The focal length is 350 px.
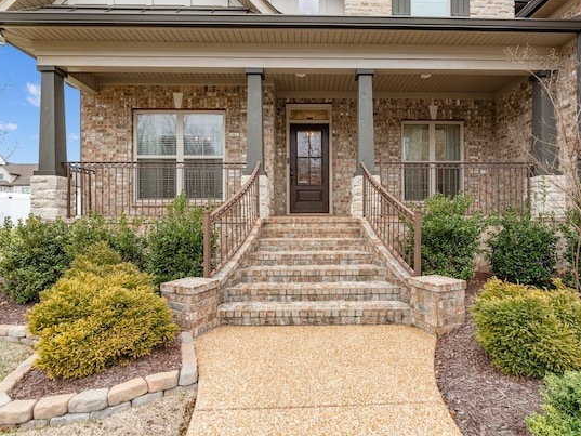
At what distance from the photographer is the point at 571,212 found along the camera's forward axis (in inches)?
175

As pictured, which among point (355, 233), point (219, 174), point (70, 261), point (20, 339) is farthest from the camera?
point (219, 174)

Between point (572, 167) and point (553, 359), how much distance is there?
2270mm

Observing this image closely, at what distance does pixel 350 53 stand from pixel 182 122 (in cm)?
400

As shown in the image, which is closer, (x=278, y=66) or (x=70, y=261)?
(x=70, y=261)

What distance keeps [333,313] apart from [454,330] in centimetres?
125

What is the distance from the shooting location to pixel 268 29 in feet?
19.6

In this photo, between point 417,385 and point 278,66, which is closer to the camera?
point 417,385

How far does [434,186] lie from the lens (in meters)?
8.32

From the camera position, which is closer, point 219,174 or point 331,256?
point 331,256

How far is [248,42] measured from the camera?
639 centimetres

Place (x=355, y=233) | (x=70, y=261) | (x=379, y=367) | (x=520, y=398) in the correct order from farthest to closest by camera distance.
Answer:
1. (x=355, y=233)
2. (x=70, y=261)
3. (x=379, y=367)
4. (x=520, y=398)

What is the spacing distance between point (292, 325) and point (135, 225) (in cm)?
286

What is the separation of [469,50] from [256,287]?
5.71m

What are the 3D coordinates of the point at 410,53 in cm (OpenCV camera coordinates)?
(220, -301, 635)

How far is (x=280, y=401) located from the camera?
2.40 m

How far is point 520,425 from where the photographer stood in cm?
201

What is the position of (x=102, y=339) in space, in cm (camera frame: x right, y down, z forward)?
(-143, 92, 280)

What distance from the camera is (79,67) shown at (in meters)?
6.58

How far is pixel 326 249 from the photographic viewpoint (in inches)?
211

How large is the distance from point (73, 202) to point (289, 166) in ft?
14.9

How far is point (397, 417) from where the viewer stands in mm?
2185

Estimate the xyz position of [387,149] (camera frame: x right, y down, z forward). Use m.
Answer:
(2.36, -1.64, 8.41)
